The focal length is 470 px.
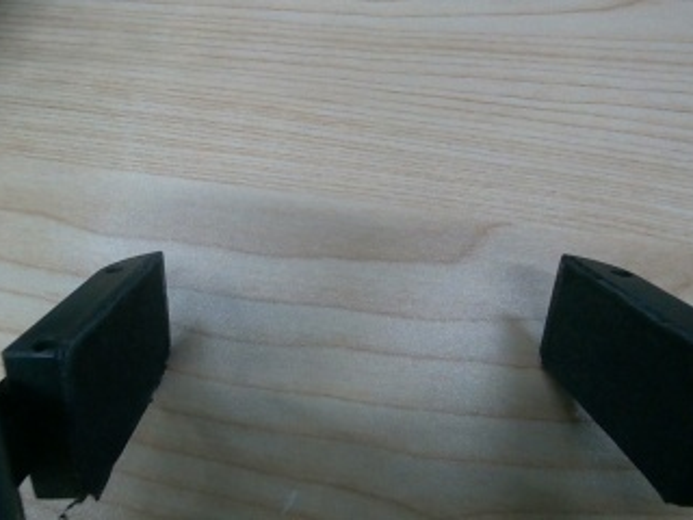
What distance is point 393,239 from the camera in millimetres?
116

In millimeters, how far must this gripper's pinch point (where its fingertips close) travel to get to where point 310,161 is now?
39

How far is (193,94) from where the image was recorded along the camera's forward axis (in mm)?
135

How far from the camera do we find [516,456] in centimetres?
9.5

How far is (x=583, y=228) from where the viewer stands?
0.12 metres

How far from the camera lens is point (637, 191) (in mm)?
128

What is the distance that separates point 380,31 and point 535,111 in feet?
0.18

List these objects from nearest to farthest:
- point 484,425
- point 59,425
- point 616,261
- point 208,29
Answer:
point 59,425, point 484,425, point 616,261, point 208,29

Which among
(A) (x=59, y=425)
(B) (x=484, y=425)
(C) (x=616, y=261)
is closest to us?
(A) (x=59, y=425)

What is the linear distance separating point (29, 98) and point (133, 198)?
5.2 cm

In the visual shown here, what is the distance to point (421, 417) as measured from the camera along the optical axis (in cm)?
9.7

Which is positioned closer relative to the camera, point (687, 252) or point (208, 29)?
point (687, 252)

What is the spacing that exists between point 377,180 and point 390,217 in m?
0.01

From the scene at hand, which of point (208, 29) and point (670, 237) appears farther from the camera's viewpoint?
point (208, 29)

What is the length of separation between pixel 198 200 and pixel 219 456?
6.2cm

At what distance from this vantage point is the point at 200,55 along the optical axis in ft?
0.47

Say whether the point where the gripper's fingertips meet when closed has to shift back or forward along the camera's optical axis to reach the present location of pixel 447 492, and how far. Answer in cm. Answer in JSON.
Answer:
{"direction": "back", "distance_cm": 2.2}

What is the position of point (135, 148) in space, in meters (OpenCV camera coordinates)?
(-0.058, -0.031, 0.124)

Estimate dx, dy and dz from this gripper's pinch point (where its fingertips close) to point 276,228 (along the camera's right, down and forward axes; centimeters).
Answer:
(-1.7, -1.6, 0.3)

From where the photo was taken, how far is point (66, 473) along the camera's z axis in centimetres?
6.0

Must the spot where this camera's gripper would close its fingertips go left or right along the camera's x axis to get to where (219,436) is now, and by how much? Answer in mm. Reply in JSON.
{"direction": "left", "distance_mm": 25}

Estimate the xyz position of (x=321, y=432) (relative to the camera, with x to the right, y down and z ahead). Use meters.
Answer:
(-0.005, 0.035, 0.094)

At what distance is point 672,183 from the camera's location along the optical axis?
0.426 ft

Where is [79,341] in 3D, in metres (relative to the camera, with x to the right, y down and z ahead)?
(-0.036, 0.011, 0.060)

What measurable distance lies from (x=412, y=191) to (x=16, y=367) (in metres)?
0.10

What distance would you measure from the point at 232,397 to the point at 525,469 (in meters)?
0.06
